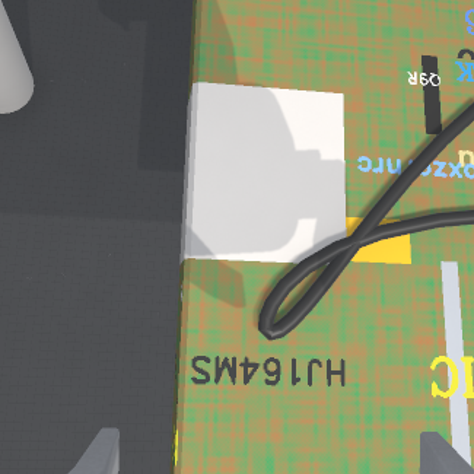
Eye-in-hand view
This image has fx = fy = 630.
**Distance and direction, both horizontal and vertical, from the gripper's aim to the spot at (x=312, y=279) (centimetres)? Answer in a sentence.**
To line the gripper up with the spot at (x=312, y=279), it should move 2.0 cm to the right and 2.2 cm up.

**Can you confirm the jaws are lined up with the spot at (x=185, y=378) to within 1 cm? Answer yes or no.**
No.

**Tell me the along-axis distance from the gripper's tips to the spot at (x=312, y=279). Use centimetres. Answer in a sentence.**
The gripper's remaining advance to be level with the spot at (x=312, y=279) is 8.1 cm.

